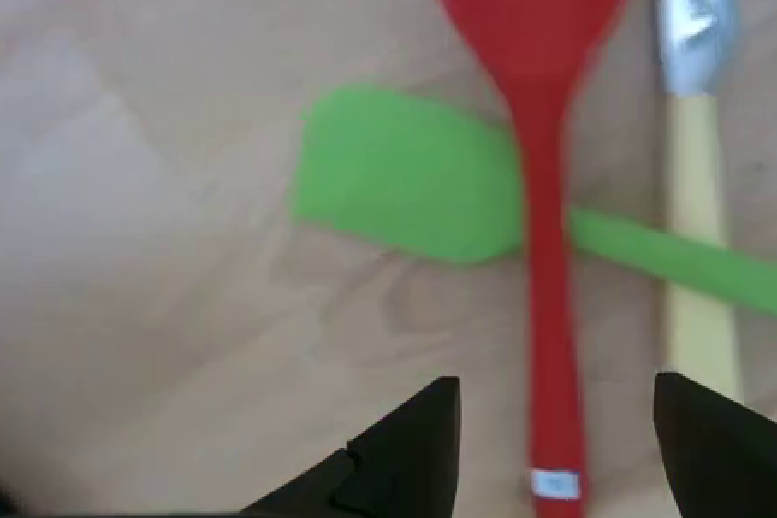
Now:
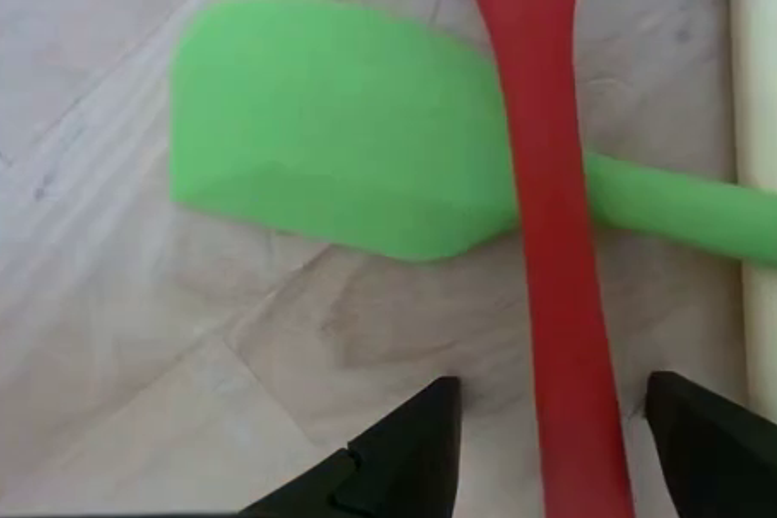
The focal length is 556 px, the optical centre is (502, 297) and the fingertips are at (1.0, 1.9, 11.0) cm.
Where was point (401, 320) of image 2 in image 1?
[437, 301]
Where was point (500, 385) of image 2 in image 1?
[500, 350]
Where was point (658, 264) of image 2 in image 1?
[610, 274]
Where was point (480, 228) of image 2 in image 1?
[495, 247]
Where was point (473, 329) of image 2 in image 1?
[484, 310]
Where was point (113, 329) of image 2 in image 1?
[240, 293]
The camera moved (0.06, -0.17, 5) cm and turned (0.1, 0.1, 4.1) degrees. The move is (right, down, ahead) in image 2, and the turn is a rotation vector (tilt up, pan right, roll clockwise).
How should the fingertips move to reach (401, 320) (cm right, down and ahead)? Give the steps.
In image 1: (437, 301)
Lens distortion: small
Corrected for the turn = (437, 301) rotated by (-0.1, -0.1, -4.1) degrees = (437, 307)
Disparity in x = 437 - 401 = 36 px
Pixels from centre = 437 - 502 = -65 px
Depth = (focal length · move right - pixels from centre · move ahead) / disparity = (556 · 0.06 - (-65) · 5) / 36 = (33.36 - (-325)) / 36 = 358.36 / 36 = 10.0 cm
Right of the camera = (x - centre x) · depth / focal length = (401 - 502) · 10.0 / 556 = -1.8 cm
Down from the camera = (y - centre y) · depth / focal length = (320 - 297) · 10.0 / 556 = 0.4 cm
Offset = (right, down, depth) - fingertips = (-1.8, 0.4, 10.0) - (1.0, 1.9, 11.0) = (-2.8, -1.5, -1.0) cm
Between the fingers? maybe
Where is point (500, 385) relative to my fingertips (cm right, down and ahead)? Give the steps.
In image 1: (500, 350)
Lens distortion: small
Corrected for the turn = (500, 350) rotated by (-0.1, -0.1, -4.1) degrees = (503, 351)
Disparity in y = 351 - 385 = -34 px
Pixels from centre = 351 - 297 = 54 px
Depth = (focal length · move down - pixels from centre · move ahead) / disparity = (556 · (-0.17) - 54 · 5) / (-34) = (-94.52 - 270) / (-34) = -364.52 / (-34) = 10.7 cm
Right of the camera = (x - centre x) · depth / focal length = (500 - 502) · 10.7 / 556 = 0.0 cm
Down from the camera = (y - centre y) · depth / focal length = (385 - 297) · 10.7 / 556 = 1.7 cm
Offset = (right, down, depth) - fingertips = (0.0, 1.7, 10.7) - (1.0, 1.9, 11.0) = (-1.0, -0.2, -0.3) cm
Between the fingers? yes
